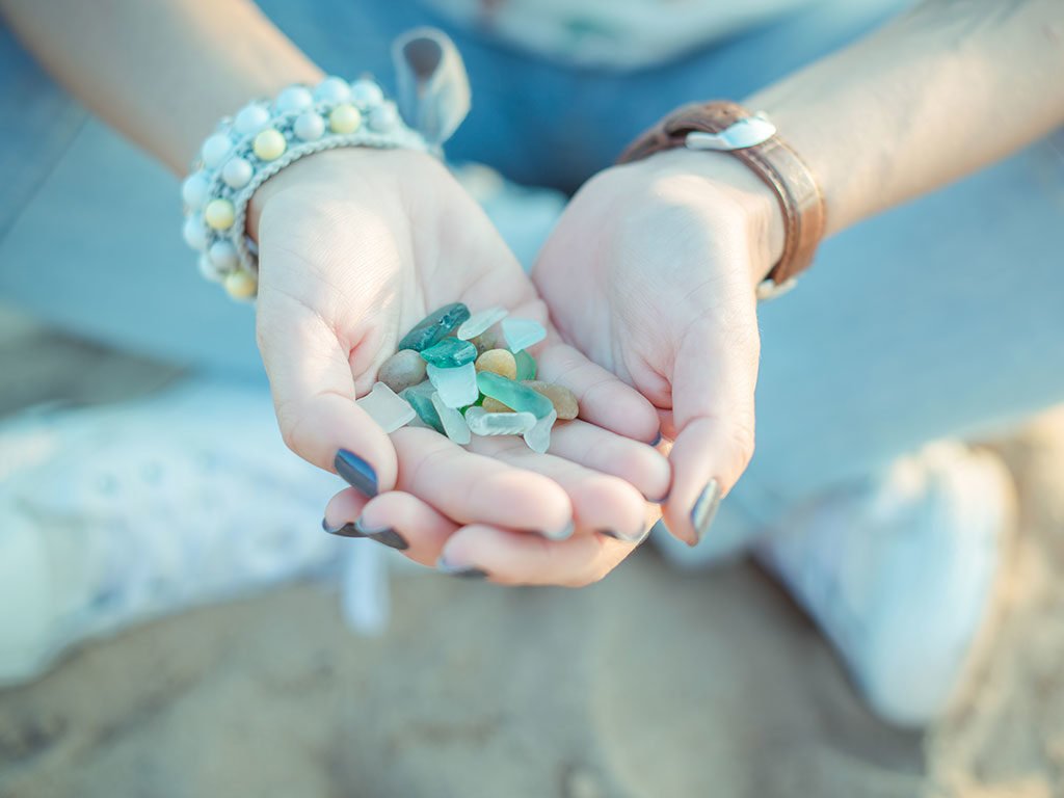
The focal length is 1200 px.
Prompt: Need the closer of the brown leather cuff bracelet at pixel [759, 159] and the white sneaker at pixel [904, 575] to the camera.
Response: Looks like the brown leather cuff bracelet.

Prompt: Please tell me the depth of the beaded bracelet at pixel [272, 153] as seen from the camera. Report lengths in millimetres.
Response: Maybe 379 millimetres.

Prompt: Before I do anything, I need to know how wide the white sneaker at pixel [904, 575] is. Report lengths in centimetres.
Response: Something like 9.6 centimetres.

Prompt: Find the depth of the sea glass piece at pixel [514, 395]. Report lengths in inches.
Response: It's 13.2 inches away.

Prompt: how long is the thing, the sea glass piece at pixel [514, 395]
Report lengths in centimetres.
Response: around 2.3 centimetres

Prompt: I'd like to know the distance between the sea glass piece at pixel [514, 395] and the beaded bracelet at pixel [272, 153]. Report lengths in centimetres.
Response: Roughly 11.7 centimetres.

